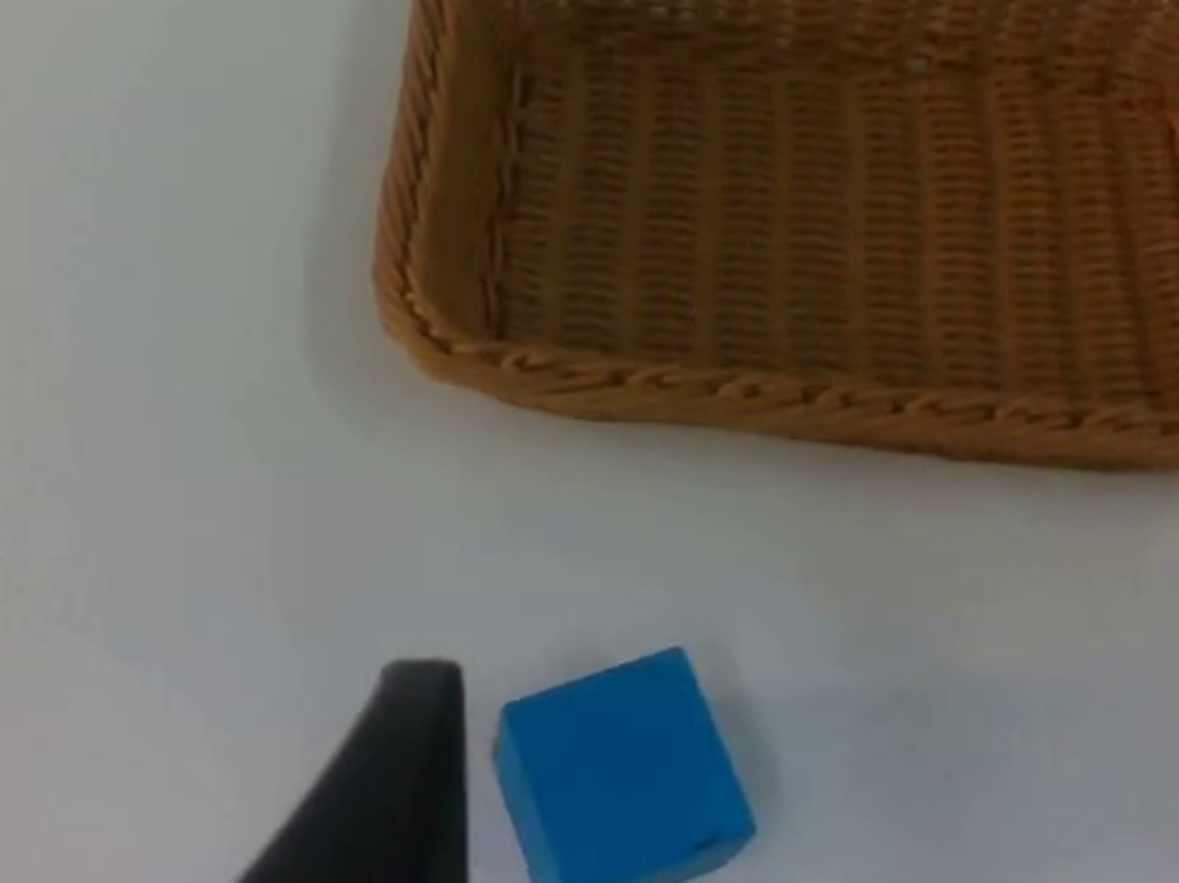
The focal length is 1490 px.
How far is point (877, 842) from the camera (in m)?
0.409
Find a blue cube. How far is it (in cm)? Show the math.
Location: (618, 776)
Endpoints: (512, 822), (727, 749)
Size in pixels = sqrt((727 - 512)**2 + (822 - 749)**2) = 227 px
Actual size ~ 5.9 cm
Depth = focal length * actual size / size in pixels = 1490 * 5.9 / 227 = 38.7 cm
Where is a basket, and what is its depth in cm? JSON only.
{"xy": [423, 201], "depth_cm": 42.2}
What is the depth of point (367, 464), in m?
0.452
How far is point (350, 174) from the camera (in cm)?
50.2
